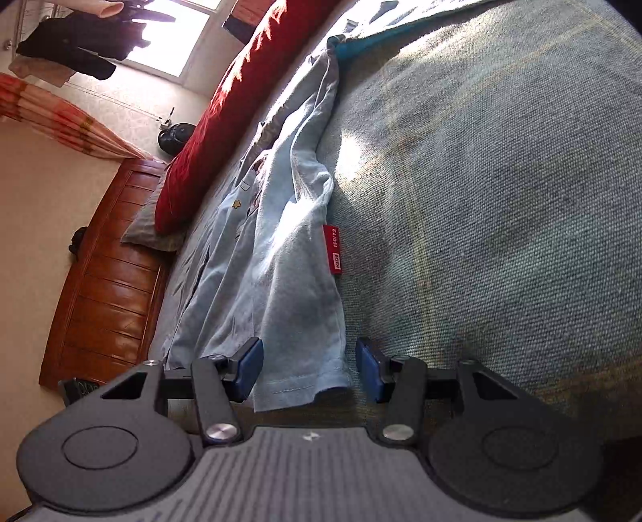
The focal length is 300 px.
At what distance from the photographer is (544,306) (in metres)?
0.076

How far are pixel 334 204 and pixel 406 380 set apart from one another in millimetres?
143

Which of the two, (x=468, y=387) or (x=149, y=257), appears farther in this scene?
(x=149, y=257)

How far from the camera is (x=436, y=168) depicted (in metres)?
0.132

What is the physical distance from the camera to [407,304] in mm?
130

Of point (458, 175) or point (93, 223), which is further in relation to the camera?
point (93, 223)

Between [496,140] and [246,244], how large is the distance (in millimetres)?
274

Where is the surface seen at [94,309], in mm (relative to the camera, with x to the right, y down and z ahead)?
(-1101, 162, 1210)

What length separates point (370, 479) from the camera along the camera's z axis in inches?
1.71

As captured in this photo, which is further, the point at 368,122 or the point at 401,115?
the point at 368,122

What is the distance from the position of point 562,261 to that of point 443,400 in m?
0.065

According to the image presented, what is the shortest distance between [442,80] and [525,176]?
93 millimetres

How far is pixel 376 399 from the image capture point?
0.092m

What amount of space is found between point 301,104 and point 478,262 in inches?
11.75

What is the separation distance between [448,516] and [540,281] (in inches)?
3.18

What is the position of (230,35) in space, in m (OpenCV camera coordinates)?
(-0.687, -2.005, 1.816)

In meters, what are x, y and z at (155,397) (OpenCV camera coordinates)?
(-0.041, 0.031, 0.066)

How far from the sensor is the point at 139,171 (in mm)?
1640

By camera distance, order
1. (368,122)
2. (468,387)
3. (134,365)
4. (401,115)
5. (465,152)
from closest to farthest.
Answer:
(468,387) → (465,152) → (401,115) → (368,122) → (134,365)

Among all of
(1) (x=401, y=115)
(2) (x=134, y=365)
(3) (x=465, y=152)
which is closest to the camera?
(3) (x=465, y=152)

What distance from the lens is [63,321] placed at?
42.90 inches

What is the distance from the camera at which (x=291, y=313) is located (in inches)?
6.56

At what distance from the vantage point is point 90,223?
1.357 metres
